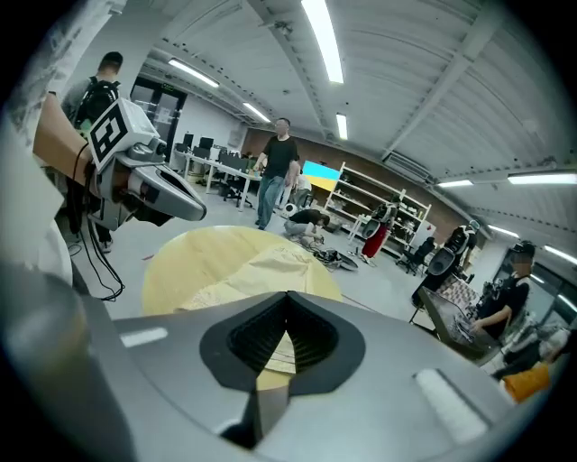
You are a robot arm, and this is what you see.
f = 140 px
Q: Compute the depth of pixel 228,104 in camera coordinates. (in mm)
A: 3727 millimetres
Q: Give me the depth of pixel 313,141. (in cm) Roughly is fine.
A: 452 centimetres
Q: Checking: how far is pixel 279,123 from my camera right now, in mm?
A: 1726 millimetres
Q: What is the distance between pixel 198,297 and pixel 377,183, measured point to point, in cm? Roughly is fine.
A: 475 centimetres
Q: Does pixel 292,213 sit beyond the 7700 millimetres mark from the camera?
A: nope
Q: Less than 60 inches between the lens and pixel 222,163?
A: nope
